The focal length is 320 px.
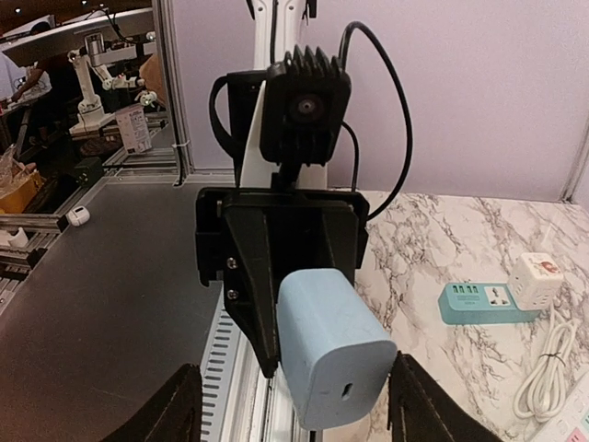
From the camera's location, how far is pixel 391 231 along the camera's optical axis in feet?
1.73

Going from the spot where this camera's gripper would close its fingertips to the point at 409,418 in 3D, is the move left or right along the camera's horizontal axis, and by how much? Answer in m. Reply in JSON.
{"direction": "right", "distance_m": 0.035}

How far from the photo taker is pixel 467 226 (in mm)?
531

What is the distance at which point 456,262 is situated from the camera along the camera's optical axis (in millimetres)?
456

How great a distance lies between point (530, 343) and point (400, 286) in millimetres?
211

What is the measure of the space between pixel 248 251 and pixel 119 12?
73.6 cm

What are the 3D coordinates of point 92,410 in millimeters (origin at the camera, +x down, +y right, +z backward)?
(217, -221, -269)

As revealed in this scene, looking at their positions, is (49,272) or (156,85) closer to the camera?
(49,272)

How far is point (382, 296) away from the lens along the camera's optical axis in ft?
1.35

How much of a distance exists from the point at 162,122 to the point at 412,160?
819 mm

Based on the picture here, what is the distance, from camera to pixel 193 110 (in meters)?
0.64

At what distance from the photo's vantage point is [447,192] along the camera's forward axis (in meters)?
0.71

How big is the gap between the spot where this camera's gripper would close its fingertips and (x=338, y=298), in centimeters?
3.1

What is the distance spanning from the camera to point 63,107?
2723 mm

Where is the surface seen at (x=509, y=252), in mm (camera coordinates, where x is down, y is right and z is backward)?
(60, 394, -466)

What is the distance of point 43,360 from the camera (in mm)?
310

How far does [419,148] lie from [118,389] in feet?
2.29

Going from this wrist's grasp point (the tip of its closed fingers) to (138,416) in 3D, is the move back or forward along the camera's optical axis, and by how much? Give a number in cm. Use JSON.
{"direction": "back", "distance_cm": 3.2}

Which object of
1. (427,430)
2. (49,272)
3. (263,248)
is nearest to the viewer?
(427,430)

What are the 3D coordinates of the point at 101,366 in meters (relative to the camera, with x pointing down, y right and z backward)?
(0.183, -0.228, -0.317)

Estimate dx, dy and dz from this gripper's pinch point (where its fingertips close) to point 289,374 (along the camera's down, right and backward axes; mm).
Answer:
(2, 0, -7)

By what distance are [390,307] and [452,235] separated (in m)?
0.21

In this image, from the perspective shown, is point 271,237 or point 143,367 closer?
point 271,237

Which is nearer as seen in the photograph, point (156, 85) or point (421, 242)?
point (421, 242)

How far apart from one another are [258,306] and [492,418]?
32.9cm

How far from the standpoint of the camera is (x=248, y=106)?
0.21 m

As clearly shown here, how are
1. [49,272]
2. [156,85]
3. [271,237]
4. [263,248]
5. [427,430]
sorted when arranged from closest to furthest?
[427,430]
[263,248]
[271,237]
[49,272]
[156,85]
